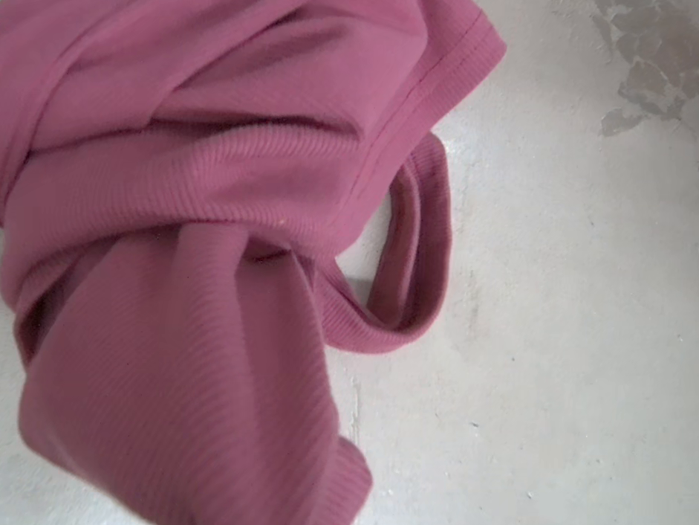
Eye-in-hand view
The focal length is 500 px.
Quick one: point (83, 85) nearer the lens than point (694, 204)?
A. No
B. Yes
Answer:
B. Yes
Along the viewing direction, how far away is point (468, 179)?
A. 1.04m
B. 0.14m
C. 0.54m
D. 0.28m
Answer:
D. 0.28m
Work out how far point (629, 193) is from the camera's viewpoint.
A. 0.33m
B. 0.19m
Answer:
A. 0.33m
